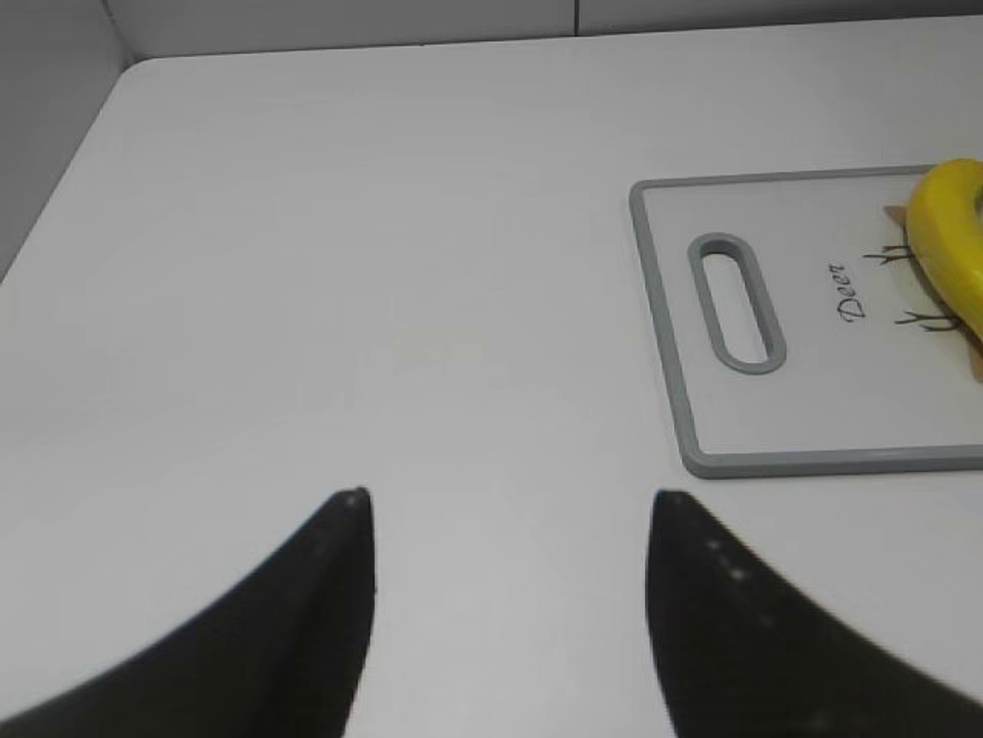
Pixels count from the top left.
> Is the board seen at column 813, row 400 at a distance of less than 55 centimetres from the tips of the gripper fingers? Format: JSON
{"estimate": true}
